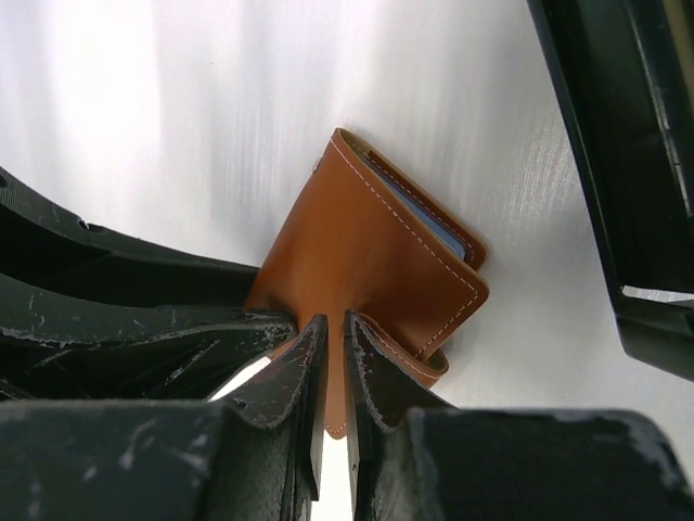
Question: If I drew a straight line from the blue credit card at (439, 229) to the card holder at (368, 240), how long would it be?
(A) 0.2 inches
(B) 0.5 inches
(C) 1.0 inches
Answer: (C)

Question: Where along the depth axis is the blue credit card at (439, 229), counting from the camera?
(A) 5.8 inches
(B) 12.0 inches
Answer: (A)

Question: How far are point (373, 124) and point (570, 29) from each other?
(A) 0.9 inches
(B) 3.2 inches
(C) 1.7 inches
Answer: (B)

